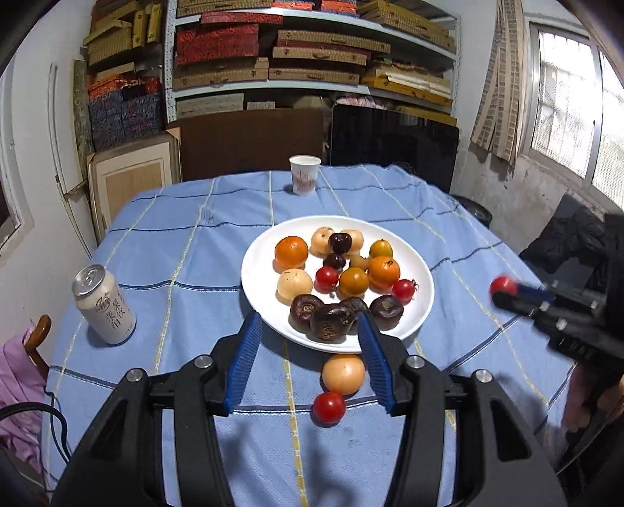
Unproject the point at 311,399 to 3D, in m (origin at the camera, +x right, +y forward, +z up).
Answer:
(0.002, 0.207, -0.140)

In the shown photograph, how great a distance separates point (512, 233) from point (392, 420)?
63.65 inches

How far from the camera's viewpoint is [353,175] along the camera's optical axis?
68.0cm

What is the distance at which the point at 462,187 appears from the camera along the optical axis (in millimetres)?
1525

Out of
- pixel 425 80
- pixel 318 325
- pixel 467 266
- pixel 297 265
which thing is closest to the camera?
pixel 318 325

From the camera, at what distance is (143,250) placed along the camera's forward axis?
361mm

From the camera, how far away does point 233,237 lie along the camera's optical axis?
40.5cm

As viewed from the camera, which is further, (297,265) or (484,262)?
(484,262)

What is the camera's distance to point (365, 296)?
1.011ft

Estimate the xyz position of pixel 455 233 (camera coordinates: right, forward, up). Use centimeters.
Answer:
(32.8, 46.2, 5.3)

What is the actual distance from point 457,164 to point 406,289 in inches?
70.21

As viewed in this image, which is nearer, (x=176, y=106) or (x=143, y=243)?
(x=143, y=243)

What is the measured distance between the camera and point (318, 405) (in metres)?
0.184

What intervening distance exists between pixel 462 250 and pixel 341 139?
3.477 feet

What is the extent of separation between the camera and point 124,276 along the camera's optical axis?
1.012ft

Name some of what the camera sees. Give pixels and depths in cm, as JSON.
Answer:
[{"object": "blue cloth", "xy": [187, 250], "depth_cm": 37.4}]

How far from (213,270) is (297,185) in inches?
11.82

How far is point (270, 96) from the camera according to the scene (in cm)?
115.3
